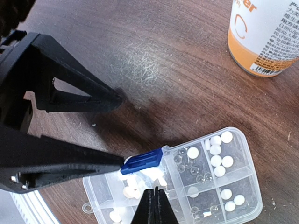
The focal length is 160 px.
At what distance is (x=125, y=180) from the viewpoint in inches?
4.82

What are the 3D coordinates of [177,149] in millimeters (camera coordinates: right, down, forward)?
(19, 28, 112)

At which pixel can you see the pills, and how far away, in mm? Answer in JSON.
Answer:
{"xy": [215, 150], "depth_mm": 103}

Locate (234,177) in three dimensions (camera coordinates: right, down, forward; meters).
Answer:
(0.058, 0.047, 0.094)

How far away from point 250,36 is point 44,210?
0.30 metres

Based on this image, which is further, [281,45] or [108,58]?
[108,58]

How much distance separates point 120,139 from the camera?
0.431 feet

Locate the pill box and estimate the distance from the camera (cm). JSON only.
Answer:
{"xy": [251, 164], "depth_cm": 9.4}

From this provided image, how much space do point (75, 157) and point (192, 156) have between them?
0.08m

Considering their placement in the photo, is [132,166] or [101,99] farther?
[101,99]

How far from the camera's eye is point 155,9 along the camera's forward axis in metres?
0.13

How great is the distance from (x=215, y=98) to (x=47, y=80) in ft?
0.40

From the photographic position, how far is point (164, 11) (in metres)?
0.13

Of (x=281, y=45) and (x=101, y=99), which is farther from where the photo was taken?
(x=101, y=99)

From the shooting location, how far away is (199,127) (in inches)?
4.35

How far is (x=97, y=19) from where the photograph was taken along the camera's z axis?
159mm

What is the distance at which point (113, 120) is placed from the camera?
0.445ft

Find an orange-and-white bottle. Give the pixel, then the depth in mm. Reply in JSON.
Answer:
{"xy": [266, 33], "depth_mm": 50}

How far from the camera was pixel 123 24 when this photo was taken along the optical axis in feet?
0.47

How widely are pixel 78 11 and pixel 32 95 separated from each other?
0.14 metres
